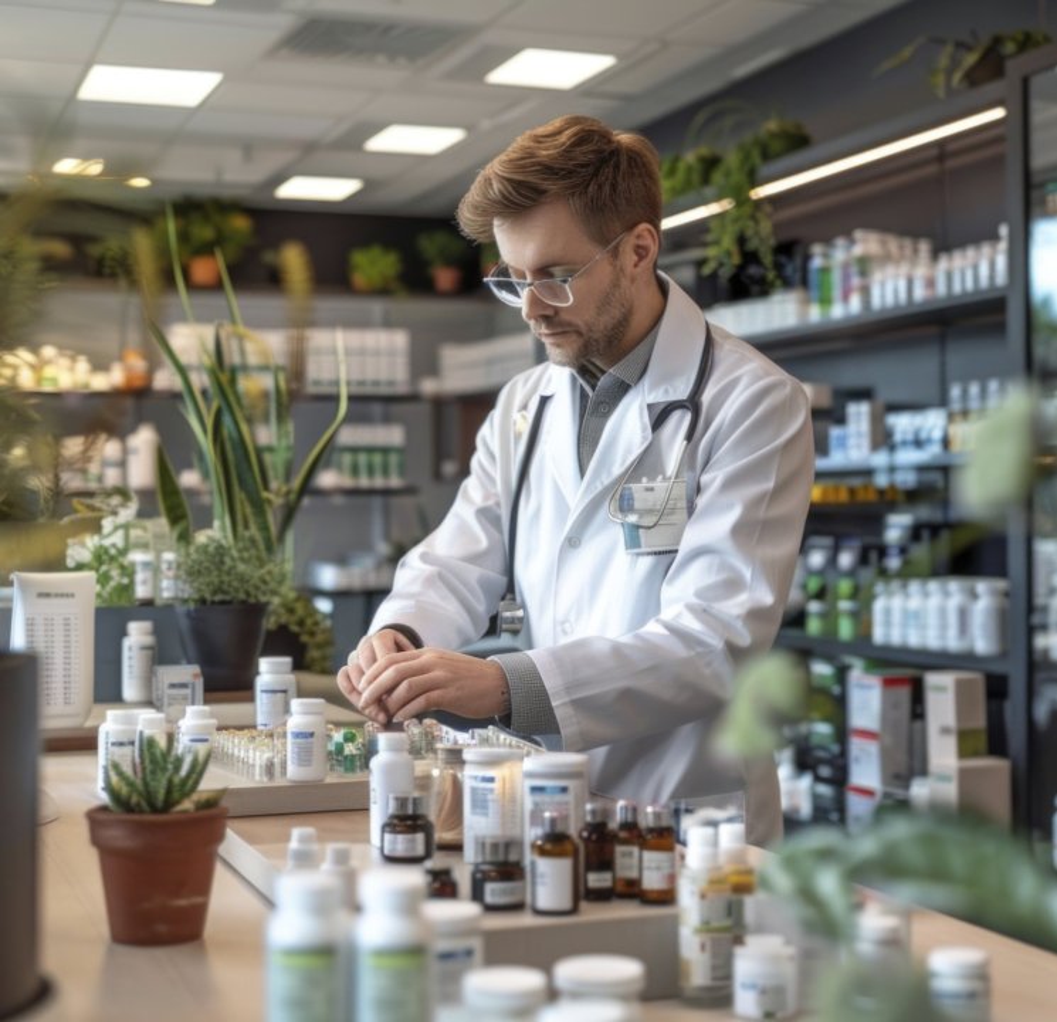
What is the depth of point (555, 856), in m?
1.271
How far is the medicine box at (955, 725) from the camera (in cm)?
441.4
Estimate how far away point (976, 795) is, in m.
4.270
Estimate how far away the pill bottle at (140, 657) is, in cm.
302.5
